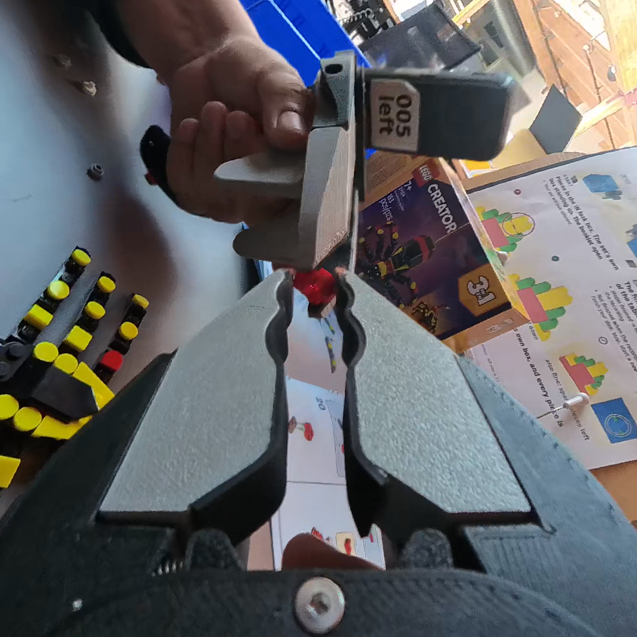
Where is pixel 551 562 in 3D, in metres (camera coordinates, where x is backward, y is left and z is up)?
(-0.059, -0.032, -0.033)

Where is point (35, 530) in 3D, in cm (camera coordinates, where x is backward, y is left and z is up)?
(-6.1, 4.1, -3.0)

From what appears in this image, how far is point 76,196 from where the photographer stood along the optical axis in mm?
224

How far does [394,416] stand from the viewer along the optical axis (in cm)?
8.1

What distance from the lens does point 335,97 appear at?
0.568 ft

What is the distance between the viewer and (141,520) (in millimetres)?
63

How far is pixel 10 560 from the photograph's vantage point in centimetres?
5.8

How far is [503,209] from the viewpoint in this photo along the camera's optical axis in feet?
1.414

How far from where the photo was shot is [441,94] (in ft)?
0.760

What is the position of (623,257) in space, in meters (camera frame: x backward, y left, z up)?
(-0.382, -0.276, 0.057)

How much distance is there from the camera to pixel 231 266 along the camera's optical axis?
302mm

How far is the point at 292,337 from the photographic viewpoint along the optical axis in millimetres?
302
